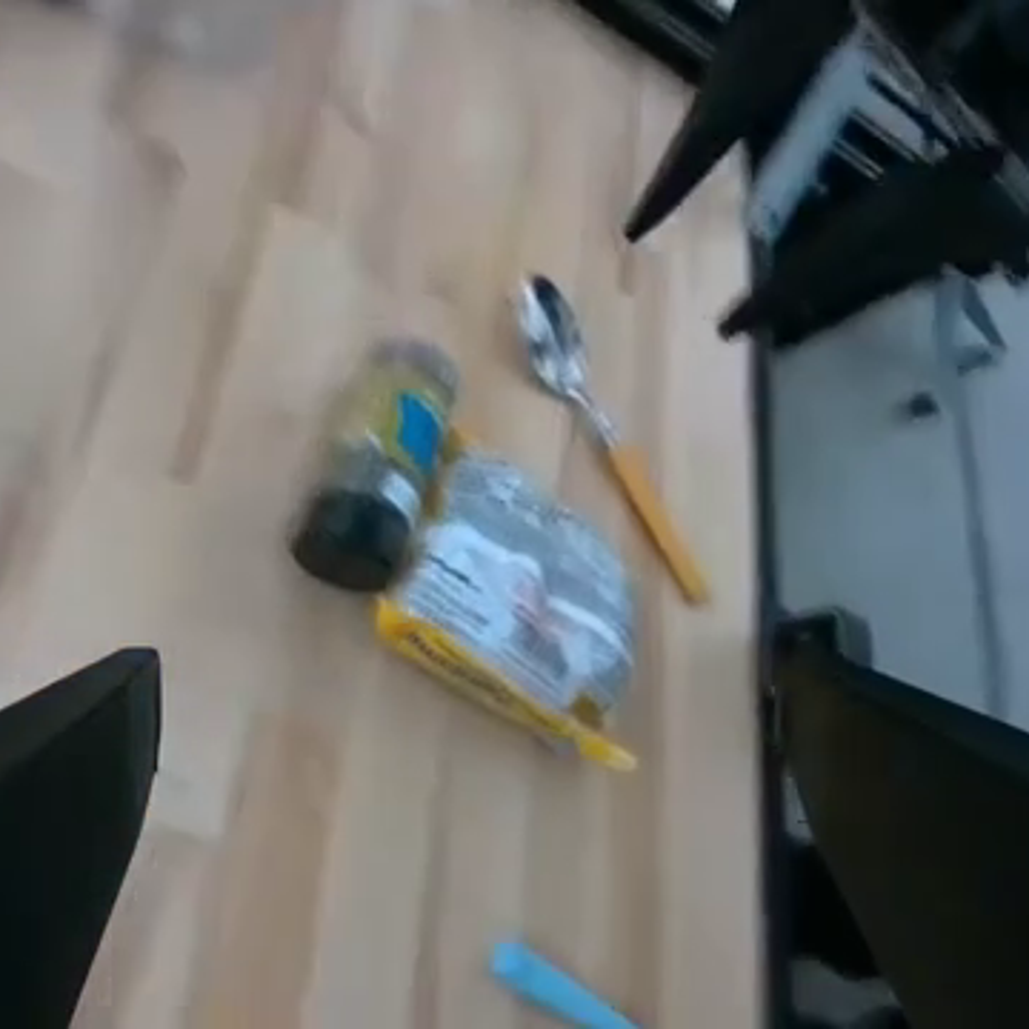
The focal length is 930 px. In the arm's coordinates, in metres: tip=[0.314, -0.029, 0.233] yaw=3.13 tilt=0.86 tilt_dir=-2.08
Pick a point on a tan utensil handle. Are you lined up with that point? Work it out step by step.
Tan utensil handle: at (624, 458)
Going straight down, the gripper lands at: (72, 815)
Offset right in the image ~ 0.259 m
Offset up in the image ~ 0.190 m
Image right, in the arm's axes = (cos(yaw), sin(yaw)) = (cos(3.13), sin(3.13)) = (-1.000, 0.012)
Image up, in the arm's axes = (-sin(yaw), cos(yaw)) = (-0.012, -1.000)
Move = offset right * image right + offset up * image up = 0.259 * (-1.000, 0.012) + 0.190 * (-0.012, -1.000) = (-0.261, -0.187) m
Target = tip + move = (0.314, -0.029) + (-0.261, -0.187) = (0.053, -0.216) m
Length of the move = sqrt((-0.261)**2 + (-0.187)**2) = 0.321 m
Lined up (within 0.02 m)? 0.321 >= 0.02, so no
